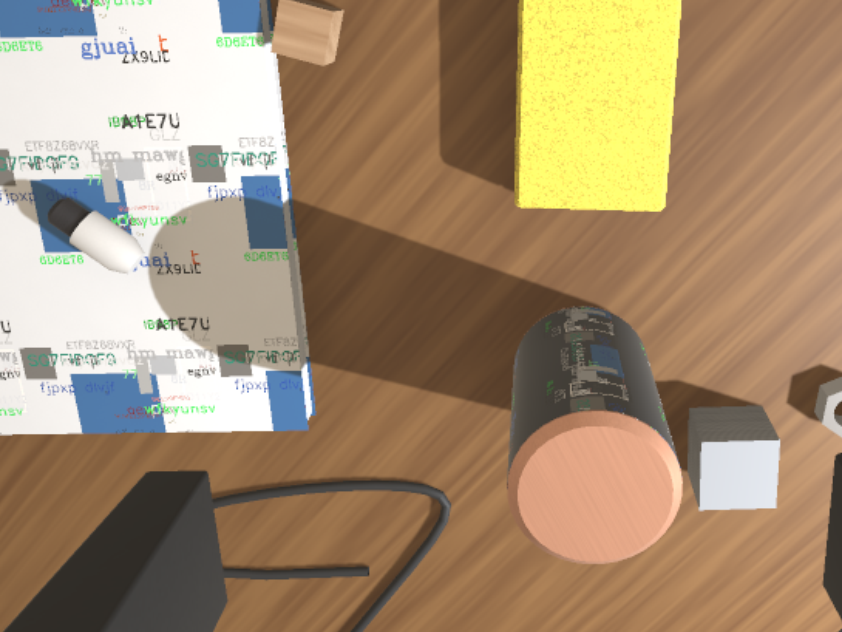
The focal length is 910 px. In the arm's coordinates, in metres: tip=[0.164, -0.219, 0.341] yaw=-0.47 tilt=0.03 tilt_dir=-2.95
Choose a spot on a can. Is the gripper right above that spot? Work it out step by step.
Can: at (589, 441)
Where the gripper would land: (532, 144)
Offset right in the image: about 0.018 m
Offset up in the image: about -0.092 m
Image right, in the arm's axes = (cos(yaw), sin(yaw)) = (cos(-0.47), sin(-0.47)) = (0.892, -0.453)
Image up, in the arm's axes = (-sin(yaw), cos(yaw)) = (0.453, 0.892)
Move = offset right * image right + offset up * image up = 0.018 * (0.892, -0.453) + (-0.092) * (0.453, 0.892) = (-0.026, -0.090) m
Target = tip + move = (0.164, -0.219) + (-0.026, -0.090) = (0.138, -0.309) m
Length of the move = sqrt((-0.026)^2 + (-0.090)^2) = 0.094 m
Lined up (within 0.02 m)? 0.094 >= 0.02, so no
